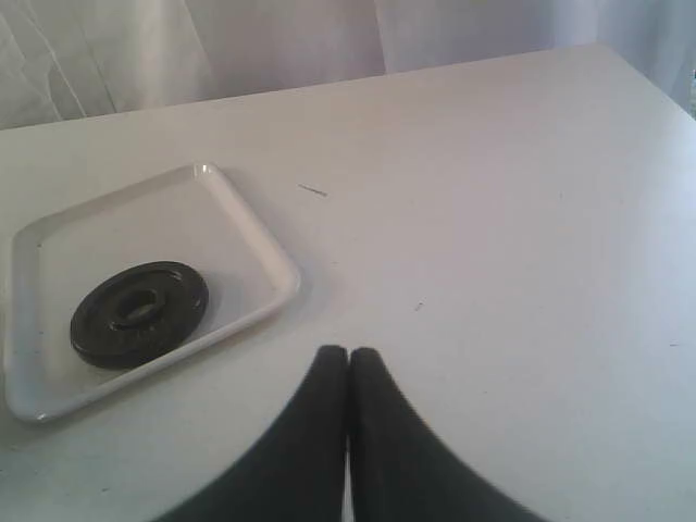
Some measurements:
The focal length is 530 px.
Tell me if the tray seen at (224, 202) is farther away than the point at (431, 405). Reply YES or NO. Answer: YES.
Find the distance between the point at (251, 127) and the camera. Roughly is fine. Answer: 63 cm.
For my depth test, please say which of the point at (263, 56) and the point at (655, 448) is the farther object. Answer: The point at (263, 56).
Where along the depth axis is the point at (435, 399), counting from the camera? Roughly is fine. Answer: 29 cm.
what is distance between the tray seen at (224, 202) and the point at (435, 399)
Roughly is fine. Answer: 29 cm.
